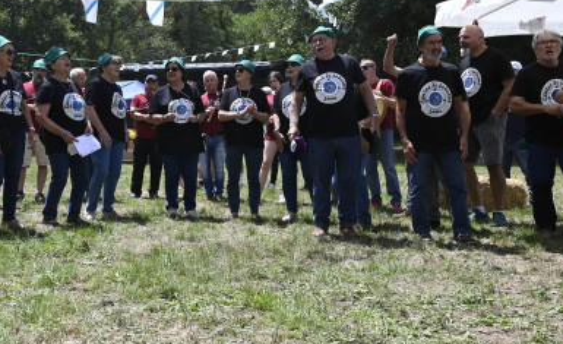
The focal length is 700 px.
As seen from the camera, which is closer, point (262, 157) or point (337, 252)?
point (337, 252)

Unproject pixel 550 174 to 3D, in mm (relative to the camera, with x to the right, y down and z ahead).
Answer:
(2514, 13, 7091)

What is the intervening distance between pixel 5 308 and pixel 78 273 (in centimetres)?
104

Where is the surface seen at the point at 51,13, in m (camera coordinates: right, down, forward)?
(-13.34, -9.20, 38.87)

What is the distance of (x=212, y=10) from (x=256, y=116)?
50.9 meters

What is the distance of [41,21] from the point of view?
3813cm

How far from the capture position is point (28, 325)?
364 centimetres

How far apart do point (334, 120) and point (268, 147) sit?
2.67m

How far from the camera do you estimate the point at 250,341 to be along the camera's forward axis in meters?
3.58

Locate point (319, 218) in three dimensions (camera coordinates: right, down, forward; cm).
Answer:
(36, 46, 711)

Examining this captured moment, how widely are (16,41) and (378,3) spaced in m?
23.9

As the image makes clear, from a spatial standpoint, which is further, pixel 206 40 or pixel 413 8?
pixel 206 40

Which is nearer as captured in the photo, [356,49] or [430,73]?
[430,73]

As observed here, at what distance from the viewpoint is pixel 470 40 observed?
7718 millimetres

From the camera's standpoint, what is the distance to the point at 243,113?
8.07 meters

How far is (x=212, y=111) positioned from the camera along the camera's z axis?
926 cm

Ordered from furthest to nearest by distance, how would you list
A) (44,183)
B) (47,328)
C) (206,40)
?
(206,40), (44,183), (47,328)

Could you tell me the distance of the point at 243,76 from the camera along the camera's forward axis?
8.39 meters

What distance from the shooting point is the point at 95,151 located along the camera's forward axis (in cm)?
796

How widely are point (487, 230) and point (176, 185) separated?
355 cm

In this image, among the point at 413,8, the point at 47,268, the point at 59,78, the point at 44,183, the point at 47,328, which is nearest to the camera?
the point at 47,328

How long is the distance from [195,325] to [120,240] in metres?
2.96

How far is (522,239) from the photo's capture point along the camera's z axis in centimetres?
699
